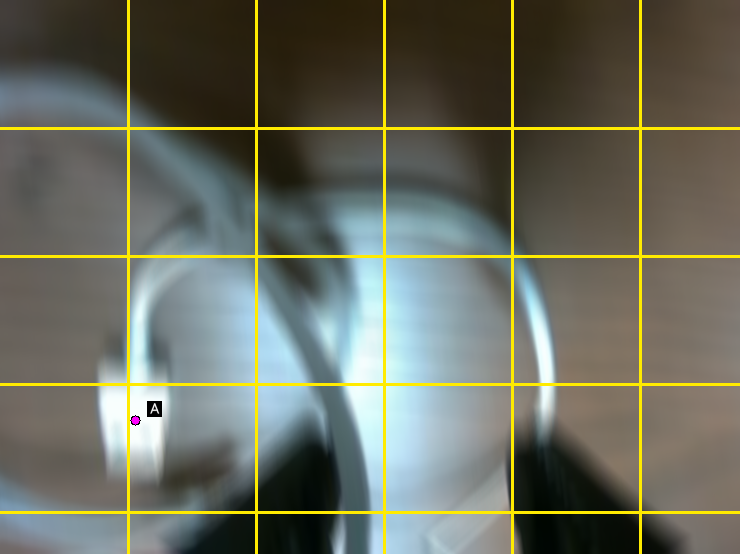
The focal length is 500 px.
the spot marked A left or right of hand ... left
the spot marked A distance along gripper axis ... 1.9 centimeters
